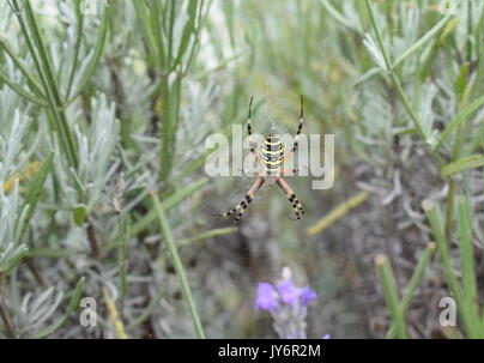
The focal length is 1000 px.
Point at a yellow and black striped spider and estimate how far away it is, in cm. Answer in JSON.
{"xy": [271, 167], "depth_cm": 31.8}
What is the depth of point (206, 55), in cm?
34.8
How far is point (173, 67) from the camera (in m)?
0.292
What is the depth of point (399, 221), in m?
0.340
